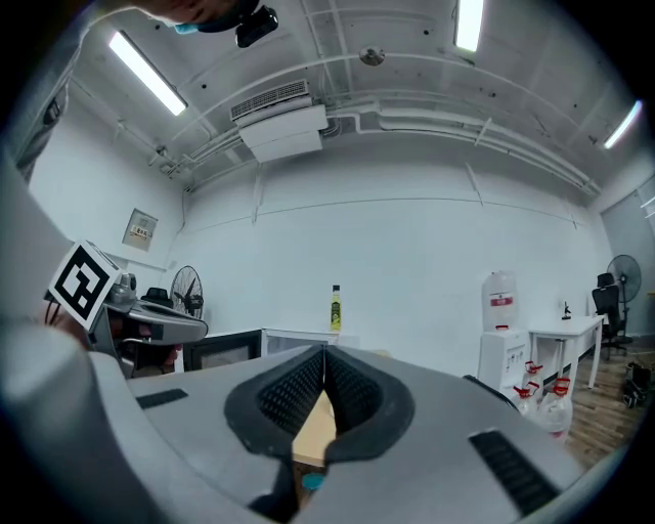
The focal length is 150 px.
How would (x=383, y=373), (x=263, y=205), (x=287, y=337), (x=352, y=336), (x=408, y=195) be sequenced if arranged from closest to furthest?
(x=383, y=373) < (x=352, y=336) < (x=287, y=337) < (x=408, y=195) < (x=263, y=205)

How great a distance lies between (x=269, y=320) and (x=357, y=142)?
239.4cm

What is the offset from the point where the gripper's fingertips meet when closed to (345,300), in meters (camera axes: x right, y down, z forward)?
(0.161, 0.225, 1.163)

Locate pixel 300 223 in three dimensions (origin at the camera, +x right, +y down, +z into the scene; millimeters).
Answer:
(-274, -449, 1546)

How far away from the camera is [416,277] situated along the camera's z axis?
1.191 meters

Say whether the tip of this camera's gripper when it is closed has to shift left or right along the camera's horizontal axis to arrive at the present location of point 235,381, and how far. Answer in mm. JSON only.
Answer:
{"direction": "left", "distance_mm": 32}

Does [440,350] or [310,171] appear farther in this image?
[310,171]

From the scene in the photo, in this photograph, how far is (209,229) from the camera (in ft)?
6.040

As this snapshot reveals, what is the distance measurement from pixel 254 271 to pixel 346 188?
1.313 meters

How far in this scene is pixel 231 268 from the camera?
1.596m

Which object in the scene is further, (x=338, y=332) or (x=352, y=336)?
(x=338, y=332)

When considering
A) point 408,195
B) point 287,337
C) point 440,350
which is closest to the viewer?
point 287,337

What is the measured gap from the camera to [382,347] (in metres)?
1.115

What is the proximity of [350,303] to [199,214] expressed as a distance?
103.10 inches

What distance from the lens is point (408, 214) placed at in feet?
4.402

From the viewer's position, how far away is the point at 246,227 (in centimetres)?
168.8

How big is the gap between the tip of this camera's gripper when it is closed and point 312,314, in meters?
1.249

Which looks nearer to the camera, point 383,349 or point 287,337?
point 287,337

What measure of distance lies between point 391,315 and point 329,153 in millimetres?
2040

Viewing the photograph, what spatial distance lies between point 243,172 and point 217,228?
38.66 inches

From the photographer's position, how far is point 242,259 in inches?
62.67

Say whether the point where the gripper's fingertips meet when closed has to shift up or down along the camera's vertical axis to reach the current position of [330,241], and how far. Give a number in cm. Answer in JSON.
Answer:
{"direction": "up", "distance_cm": 29.8}

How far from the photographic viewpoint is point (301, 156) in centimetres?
183.8

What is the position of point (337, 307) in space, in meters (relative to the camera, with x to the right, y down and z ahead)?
(0.046, 0.184, 0.689)

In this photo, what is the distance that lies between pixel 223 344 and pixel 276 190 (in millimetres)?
1800

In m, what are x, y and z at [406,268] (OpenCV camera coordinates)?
(0.677, 0.013, 1.226)

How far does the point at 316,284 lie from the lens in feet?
4.448
